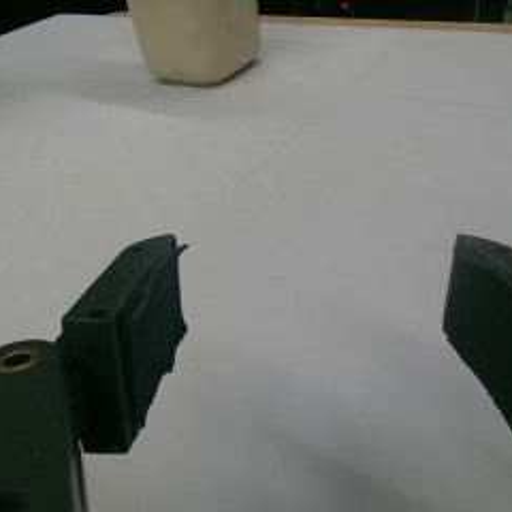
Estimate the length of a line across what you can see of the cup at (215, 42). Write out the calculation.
Physical size: about 9.4 cm
Edge pixels: (139, 42), (259, 42)
Size in the image = 259 - 139 = 120 px
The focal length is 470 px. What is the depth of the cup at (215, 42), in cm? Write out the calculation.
Depth = focal length * physical size / size in the image = 470 * 9.4 / 120 = 36.8 cm
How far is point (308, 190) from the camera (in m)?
0.237
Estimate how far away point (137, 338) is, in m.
0.075
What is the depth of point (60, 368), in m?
0.064
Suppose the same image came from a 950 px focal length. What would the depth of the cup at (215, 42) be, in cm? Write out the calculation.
Depth = focal length * physical size / size in the image = 950 * 9.4 / 120 = 74.4 cm
